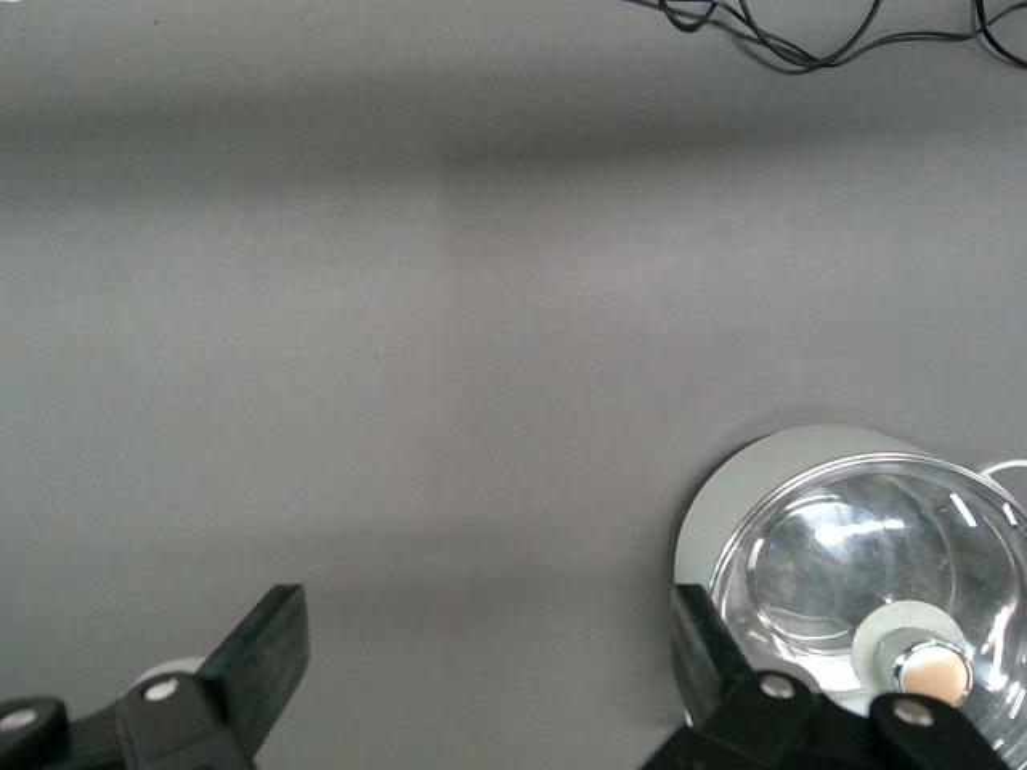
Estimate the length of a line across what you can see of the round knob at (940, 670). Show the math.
Real size ≈ 4.1 cm
Endpoints: (898, 659), (971, 679)
Size in pixels = √((971 − 898)² + (679 − 659)²) = 76 px
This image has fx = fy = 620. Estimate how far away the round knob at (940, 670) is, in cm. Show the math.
Distance from the camera = focal length × real size / size in pixels = 620 × 4.1 / 76 = 33.4 cm
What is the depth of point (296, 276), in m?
0.572
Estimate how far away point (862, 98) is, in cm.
52.4
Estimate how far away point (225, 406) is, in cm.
58.5
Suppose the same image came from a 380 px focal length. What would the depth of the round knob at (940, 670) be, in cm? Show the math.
Distance from the camera = focal length × real size / size in pixels = 380 × 4.1 / 76 = 20.5 cm
